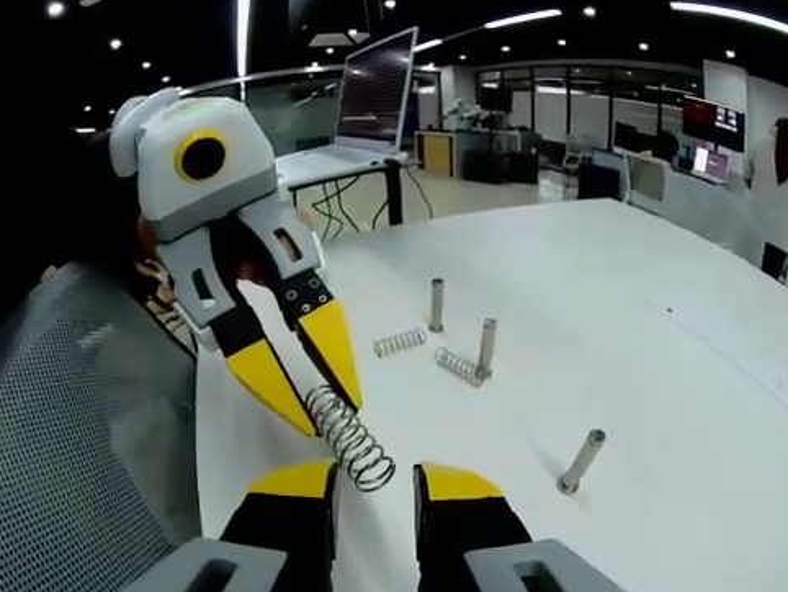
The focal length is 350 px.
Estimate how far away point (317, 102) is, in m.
5.092
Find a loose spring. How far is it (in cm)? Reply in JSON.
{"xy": [398, 342], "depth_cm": 34.7}
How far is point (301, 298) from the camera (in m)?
0.156
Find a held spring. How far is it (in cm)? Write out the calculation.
Pixel: (350, 439)
Edges: (332, 450), (364, 424)
Span in pixels = sqrt((364 - 332)^2 + (450 - 424)^2) = 41 px
True span: about 1.6 cm
Distance = focal length * true span / span in pixels = 350 * 1.6 / 41 = 13.7 cm
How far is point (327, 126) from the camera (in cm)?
529.8
